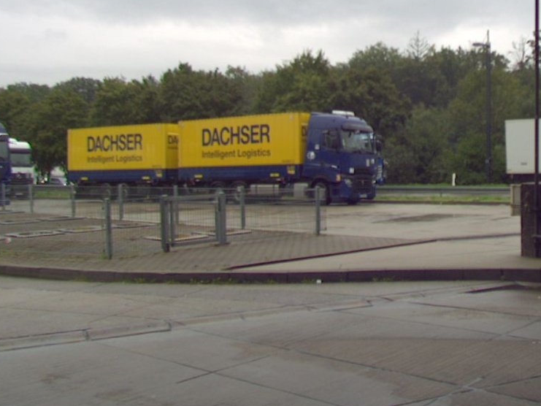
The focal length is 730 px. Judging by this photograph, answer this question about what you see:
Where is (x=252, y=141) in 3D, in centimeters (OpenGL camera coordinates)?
(-78, 275, -3359)

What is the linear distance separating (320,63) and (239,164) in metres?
24.7

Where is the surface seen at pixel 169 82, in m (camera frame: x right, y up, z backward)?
(-8.20, 9.77, -62.00)

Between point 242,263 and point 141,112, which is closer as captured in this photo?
point 242,263

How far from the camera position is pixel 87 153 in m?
41.4

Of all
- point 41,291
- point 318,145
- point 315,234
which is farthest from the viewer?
point 318,145

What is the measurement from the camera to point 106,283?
34.4 feet

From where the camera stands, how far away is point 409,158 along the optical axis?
164ft

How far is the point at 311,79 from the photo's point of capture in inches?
2178

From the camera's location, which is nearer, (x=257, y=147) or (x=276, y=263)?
(x=276, y=263)

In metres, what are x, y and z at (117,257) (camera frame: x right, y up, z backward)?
(-2.34, -0.80, -11.91)

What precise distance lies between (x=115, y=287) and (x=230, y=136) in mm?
24648

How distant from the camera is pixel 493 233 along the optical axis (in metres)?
16.6

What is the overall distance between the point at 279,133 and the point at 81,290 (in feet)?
75.5

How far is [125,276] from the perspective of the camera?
34.3 ft

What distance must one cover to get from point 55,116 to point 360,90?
32848mm

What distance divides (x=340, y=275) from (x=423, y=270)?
1.09m

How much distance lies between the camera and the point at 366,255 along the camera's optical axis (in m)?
11.3

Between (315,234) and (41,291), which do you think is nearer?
(41,291)

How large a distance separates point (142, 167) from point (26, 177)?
45.6 feet

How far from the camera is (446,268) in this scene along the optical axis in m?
9.50

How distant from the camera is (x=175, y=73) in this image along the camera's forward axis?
2606 inches

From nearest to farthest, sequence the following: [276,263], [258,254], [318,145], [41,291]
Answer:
[41,291] → [276,263] → [258,254] → [318,145]
